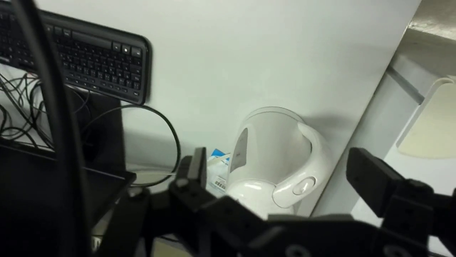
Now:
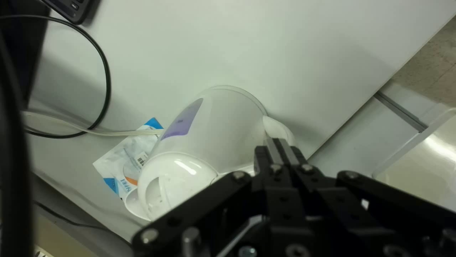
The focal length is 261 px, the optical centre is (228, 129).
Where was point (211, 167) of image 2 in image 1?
[270, 182]
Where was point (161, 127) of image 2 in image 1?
[223, 154]
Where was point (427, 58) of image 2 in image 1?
out of view
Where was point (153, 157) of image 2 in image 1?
[230, 186]
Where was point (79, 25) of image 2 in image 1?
[143, 104]
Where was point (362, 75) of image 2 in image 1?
[367, 63]
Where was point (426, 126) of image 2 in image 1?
[423, 98]
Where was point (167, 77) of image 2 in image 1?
[215, 117]
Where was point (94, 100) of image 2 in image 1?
[169, 150]
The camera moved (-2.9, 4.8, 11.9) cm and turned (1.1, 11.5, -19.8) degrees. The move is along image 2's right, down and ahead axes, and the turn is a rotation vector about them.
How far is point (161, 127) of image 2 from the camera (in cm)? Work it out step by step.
Match in image 1: (223, 154)
Lens distortion: small
Corrected for the turn = (223, 154) rotated by (-1.1, -11.5, 19.8) degrees = (161, 147)
Disparity in y = 147 - 127 = 20 px
Pixels from centre = 147 - 129 = 18 px
Depth = (focal length × move down - pixels from centre × move ahead) / disparity = (261 × 4.8 - 18 × 11.9) / 20 = (1252.8 - 214.2) / 20 = 1038.6 / 20 = 51.9 cm
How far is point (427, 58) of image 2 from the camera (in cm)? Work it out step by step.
Match in image 1: out of view, so can't triangulate
Depth ≈ 100.7 cm
